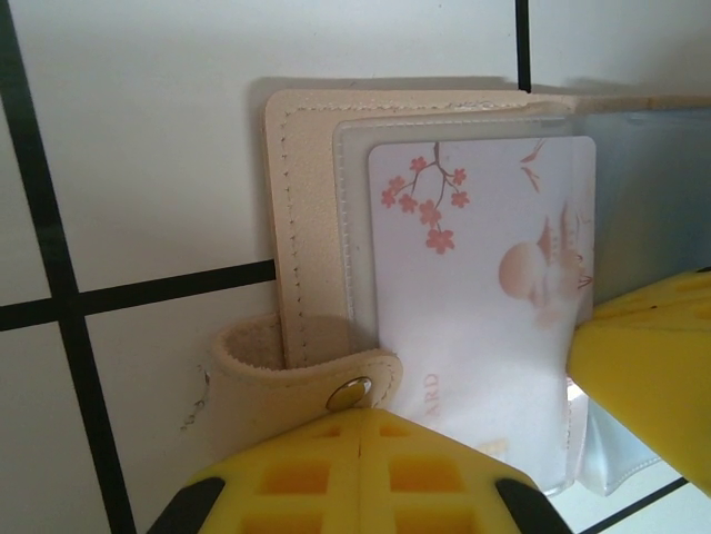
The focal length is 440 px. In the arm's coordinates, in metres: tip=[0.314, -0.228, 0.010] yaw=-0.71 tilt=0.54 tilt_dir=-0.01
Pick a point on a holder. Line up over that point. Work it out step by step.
Holder: pixel (302, 200)
Where the gripper would land: (355, 424)
Offset right in the picture ≈ -0.013 m
Offset up in the picture ≈ 0.048 m
Picture right, in the arm's axes = (cos(yaw), sin(yaw)) = (cos(-0.71), sin(-0.71)) = (0.758, -0.652)
Picture up, in the arm's axes = (-sin(yaw), cos(yaw)) = (0.652, 0.758)
Move = offset right · picture right + offset up · picture up = -0.013 · (0.758, -0.652) + 0.048 · (0.652, 0.758) = (0.021, 0.045) m
Goal = tip + move = (0.314, -0.228) + (0.021, 0.045) = (0.335, -0.183) m
Length of the move = √(0.021² + 0.045²) = 0.050 m
Lined up before the move (within 0.02 m)? 0.050 ≥ 0.02, so no
